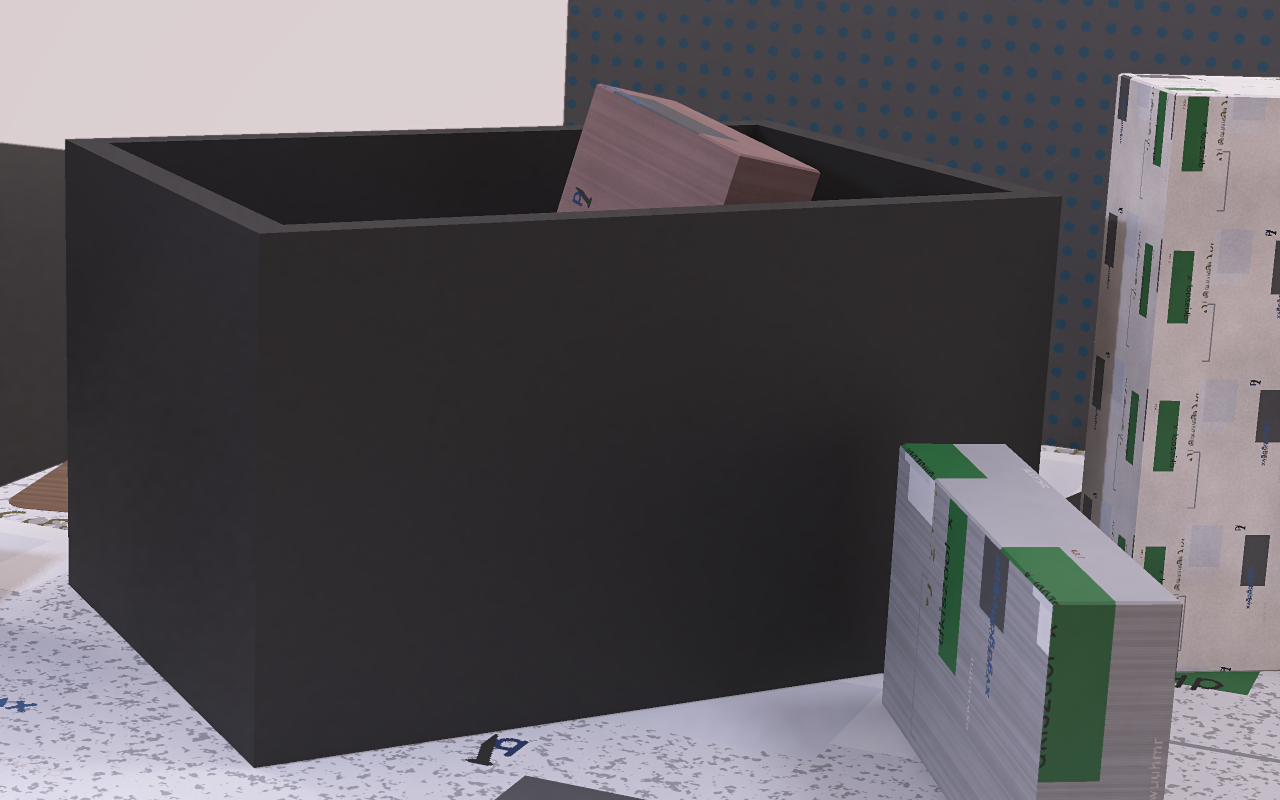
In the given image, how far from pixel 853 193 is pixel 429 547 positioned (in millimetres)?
270

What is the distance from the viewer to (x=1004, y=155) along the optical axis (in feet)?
5.009

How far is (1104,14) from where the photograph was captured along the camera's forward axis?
148.7cm

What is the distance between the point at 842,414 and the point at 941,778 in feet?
0.453

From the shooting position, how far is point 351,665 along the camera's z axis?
31.95 inches

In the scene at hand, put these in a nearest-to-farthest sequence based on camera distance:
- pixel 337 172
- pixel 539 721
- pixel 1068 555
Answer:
pixel 1068 555 → pixel 539 721 → pixel 337 172

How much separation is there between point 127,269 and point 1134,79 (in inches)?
14.27

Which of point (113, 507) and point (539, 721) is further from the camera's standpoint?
point (113, 507)

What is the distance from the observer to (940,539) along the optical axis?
81.2cm

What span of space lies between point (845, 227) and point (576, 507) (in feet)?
0.434

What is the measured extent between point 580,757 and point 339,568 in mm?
100

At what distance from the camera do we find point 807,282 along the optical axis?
862 mm

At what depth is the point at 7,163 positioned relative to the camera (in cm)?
628.5

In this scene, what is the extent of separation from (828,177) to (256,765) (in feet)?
1.155

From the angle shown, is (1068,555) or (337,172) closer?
(1068,555)

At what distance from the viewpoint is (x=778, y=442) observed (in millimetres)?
871

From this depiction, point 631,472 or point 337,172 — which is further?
point 337,172

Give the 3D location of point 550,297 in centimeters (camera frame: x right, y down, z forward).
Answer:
(-2.9, -3.3, 81.6)

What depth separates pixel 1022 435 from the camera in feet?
3.025

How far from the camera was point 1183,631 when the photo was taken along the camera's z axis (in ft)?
3.043

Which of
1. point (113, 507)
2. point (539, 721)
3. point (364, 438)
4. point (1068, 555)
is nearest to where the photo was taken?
point (1068, 555)

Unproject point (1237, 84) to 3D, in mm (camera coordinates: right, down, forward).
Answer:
(213, -113, 914)

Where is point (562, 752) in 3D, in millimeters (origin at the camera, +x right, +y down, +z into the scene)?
(-25, 114, 829)
